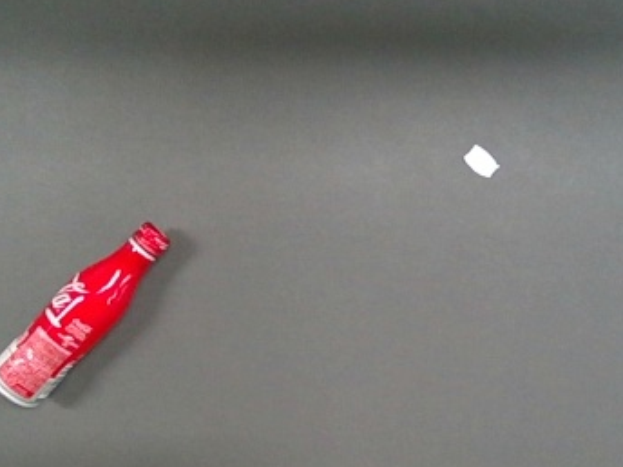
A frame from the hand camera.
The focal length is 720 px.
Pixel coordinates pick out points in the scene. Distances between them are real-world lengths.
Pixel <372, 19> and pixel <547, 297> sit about 10.4 inches from each other.
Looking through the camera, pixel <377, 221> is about 23.0 inches away.
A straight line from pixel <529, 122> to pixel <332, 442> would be 12.0 inches long.
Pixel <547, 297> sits 23.1 inches from the camera.
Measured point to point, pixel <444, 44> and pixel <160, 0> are 8.8 inches apart.
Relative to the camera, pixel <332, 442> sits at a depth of 23.2 inches.
